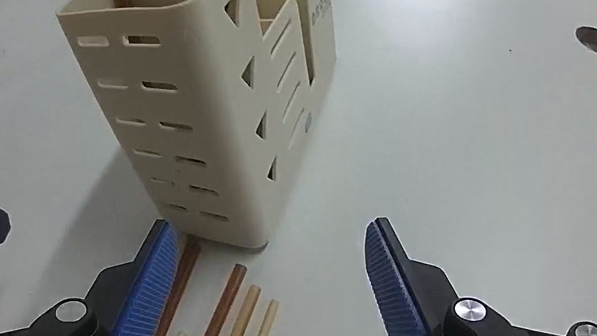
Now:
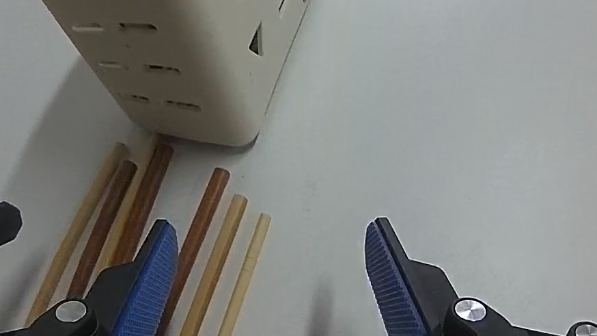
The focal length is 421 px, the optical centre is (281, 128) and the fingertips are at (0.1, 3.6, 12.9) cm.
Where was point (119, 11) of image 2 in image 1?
[178, 148]
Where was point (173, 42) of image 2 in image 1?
[216, 173]
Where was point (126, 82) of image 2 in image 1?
[169, 194]
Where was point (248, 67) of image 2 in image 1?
[266, 190]
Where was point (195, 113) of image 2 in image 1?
[223, 223]
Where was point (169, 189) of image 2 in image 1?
[196, 280]
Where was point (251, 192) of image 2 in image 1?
[264, 283]
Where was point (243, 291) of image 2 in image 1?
out of view
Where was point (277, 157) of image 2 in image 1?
[286, 256]
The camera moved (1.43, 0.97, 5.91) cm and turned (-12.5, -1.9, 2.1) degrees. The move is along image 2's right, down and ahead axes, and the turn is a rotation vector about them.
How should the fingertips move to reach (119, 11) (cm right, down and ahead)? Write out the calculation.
In image 1: (178, 148)
Lens distortion: too large to triangulate
Depth by eye ~ 13.9 cm
Right of the camera ~ -5.8 cm
Down from the camera ~ -4.2 cm
From the fingertips = (right, down, depth) - fingertips = (-5.8, -4.2, 13.9) - (0.1, 3.6, 12.9) = (-5.9, -7.8, 1.0) cm
Between the fingers? no
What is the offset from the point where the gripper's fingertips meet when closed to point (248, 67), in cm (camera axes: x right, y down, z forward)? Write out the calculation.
In image 1: (266, 190)
Lens distortion: small
Without the rotation = (266, 190) rotated by (12.5, 1.9, -2.1) degrees = (281, 98)
Disparity in x = 281 - 248 = 33 px
Pixels from centre = 281 - 281 = 0 px
Depth = (focal length * move right - pixels from centre * move ahead) / disparity = (421 * 1.43 - 0 * 5.91) / 33 = (602.03 - 0) / 33 = 602.03 / 33 = 18.2 cm
Right of the camera = (x - centre x) * depth / focal length = (248 - 281) * 18.2 / 421 = -1.4 cm
Down from the camera = (y - centre y) * depth / focal length = (67 - 128) * 18.2 / 421 = -2.6 cm
From the fingertips = (right, down, depth) - fingertips = (-1.4, -2.6, 18.2) - (0.1, 3.6, 12.9) = (-1.5, -6.2, 5.3) cm
Between the fingers? no
